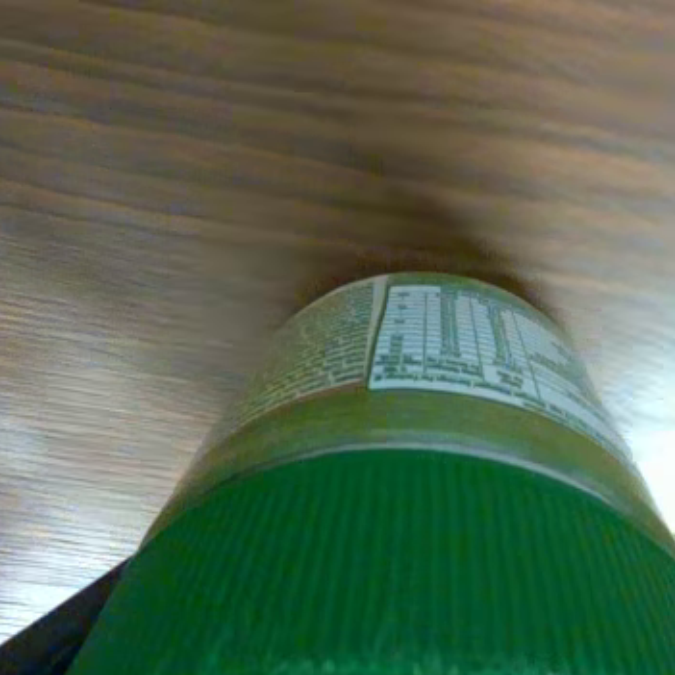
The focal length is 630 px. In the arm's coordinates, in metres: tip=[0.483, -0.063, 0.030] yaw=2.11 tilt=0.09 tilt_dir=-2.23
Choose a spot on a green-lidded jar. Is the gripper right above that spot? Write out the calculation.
Green-lidded jar: at (410, 539)
Spot straight below the gripper: (420, 450)
Offset right in the picture ≈ 0.001 m
Offset up in the picture ≈ 0.032 m, after correcting for the viewing angle (in raw pixels, the point is below the landing spot)
Picture right, in the arm's axes = (cos(yaw), sin(yaw)) = (cos(2.11), sin(2.11)) = (-0.513, 0.858)
Picture up, in the arm's axes = (-sin(yaw), cos(yaw)) = (-0.858, -0.513)
Move = offset right · picture right + offset up · picture up = 0.001 · (-0.513, 0.858) + 0.032 · (-0.858, -0.513) = (-0.028, -0.016) m
New position = tip + move = (0.483, -0.063) + (-0.028, -0.016) = (0.455, -0.079) m
Distance to move = √((-0.028)² + (-0.016)²) = 0.032 m
Lined up (within 0.02 m)? 0.032 ≥ 0.02, so no
